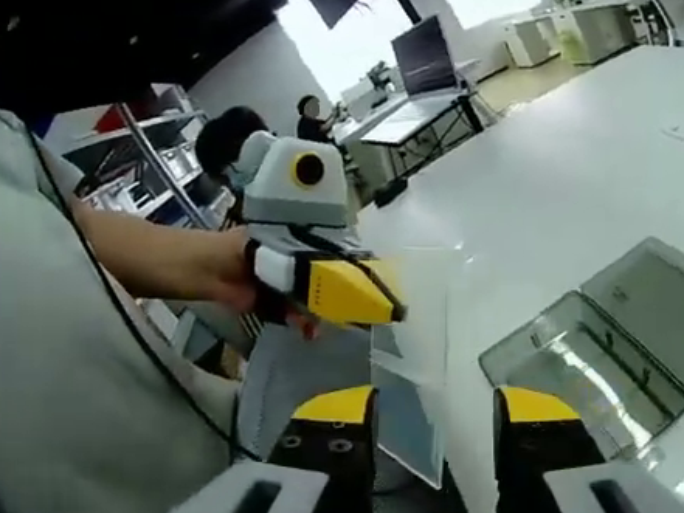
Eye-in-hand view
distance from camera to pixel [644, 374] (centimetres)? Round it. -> 17 cm
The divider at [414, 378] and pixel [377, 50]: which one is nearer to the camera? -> the divider at [414, 378]
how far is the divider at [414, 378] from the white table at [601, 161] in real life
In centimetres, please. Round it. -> 51 cm
